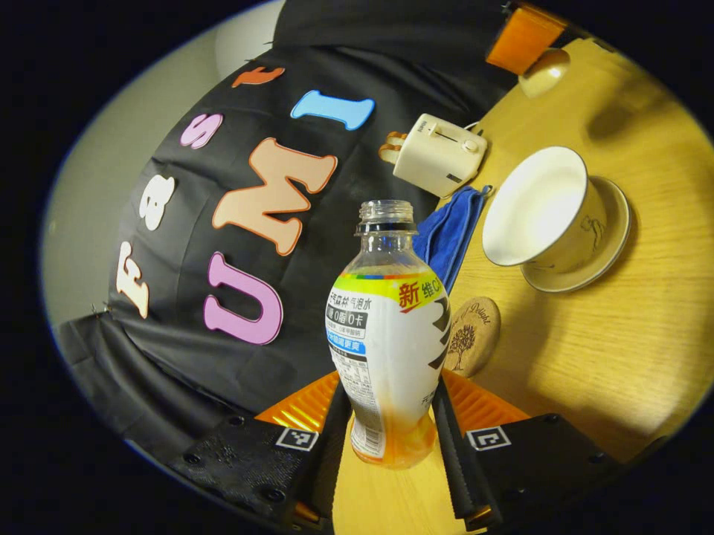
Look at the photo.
From where the camera stands, is the surface at (404, 111) or the surface at (494, 415) closer? The surface at (494, 415)
How far is the surface at (285, 368) from me, looking through this camera? 0.662 m
At what distance from the camera does the surface at (204, 236) appear? 0.665 m
Please compute the straight-line distance between the surface at (513, 125) and the surface at (404, 111). 0.402 m
What distance is there between the surface at (509, 438) and the surface at (493, 180)? 0.376 m
depth of the surface at (493, 180) 0.303 m
Need the closer of the surface at (513, 125) and the surface at (509, 438) to the camera. The surface at (509, 438)
What is the Euclidean distance between the surface at (204, 236) and the surface at (285, 368)? 0.542 m
